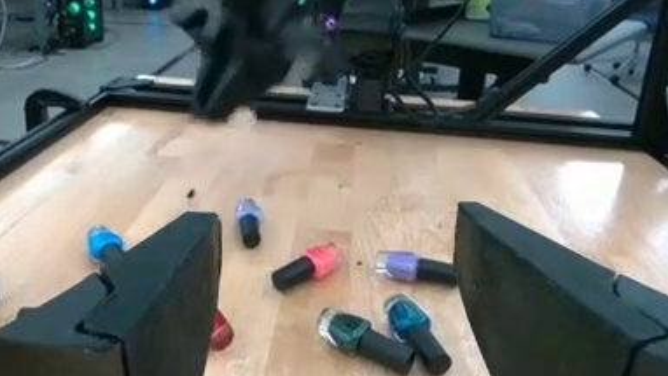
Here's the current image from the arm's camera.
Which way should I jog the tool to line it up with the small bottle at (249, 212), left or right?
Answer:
left
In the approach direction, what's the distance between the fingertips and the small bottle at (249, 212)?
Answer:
around 13.0 inches
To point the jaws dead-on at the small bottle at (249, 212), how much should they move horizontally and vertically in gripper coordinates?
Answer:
1.6 inches to the left and 7.1 inches down
